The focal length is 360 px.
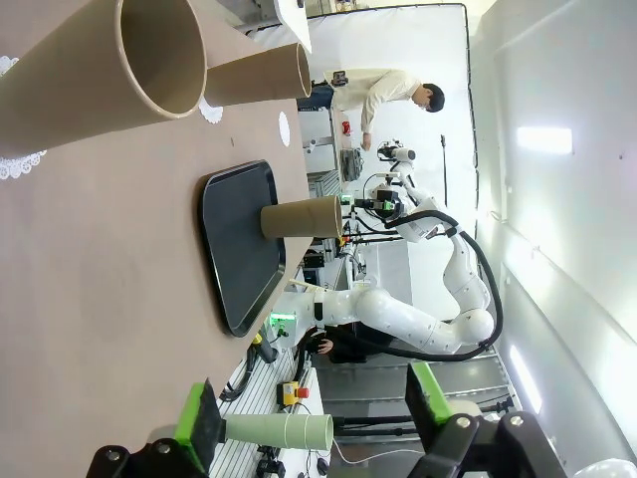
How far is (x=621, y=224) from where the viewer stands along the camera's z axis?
65.75 inches

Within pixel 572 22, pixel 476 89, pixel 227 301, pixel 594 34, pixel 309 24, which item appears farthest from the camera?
pixel 476 89

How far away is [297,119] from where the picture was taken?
1.015m

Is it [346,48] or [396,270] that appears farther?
[346,48]

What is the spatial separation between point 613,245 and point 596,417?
3.993ft

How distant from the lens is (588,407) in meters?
1.890

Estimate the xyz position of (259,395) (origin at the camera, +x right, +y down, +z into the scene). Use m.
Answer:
(-0.174, 0.462, 1.015)

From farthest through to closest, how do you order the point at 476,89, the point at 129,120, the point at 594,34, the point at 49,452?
the point at 476,89, the point at 594,34, the point at 49,452, the point at 129,120

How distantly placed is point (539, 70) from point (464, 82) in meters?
0.922

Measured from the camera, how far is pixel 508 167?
3517 millimetres

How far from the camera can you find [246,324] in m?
0.607

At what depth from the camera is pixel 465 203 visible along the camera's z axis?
12.653ft

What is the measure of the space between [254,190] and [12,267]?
0.504 m

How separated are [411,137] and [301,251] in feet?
9.499

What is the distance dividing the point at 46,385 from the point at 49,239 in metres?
0.118

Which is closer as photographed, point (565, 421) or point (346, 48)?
point (565, 421)

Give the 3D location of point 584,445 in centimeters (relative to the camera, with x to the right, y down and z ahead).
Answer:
(200.2, 151.0, 182.4)

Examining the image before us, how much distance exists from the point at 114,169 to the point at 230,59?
14.17 inches

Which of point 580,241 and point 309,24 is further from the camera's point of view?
point 309,24

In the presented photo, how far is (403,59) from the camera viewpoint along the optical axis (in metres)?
3.079

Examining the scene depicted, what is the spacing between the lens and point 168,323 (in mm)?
397

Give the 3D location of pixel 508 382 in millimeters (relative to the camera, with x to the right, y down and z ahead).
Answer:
(2166, 1579, 3462)

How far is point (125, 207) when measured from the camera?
331mm
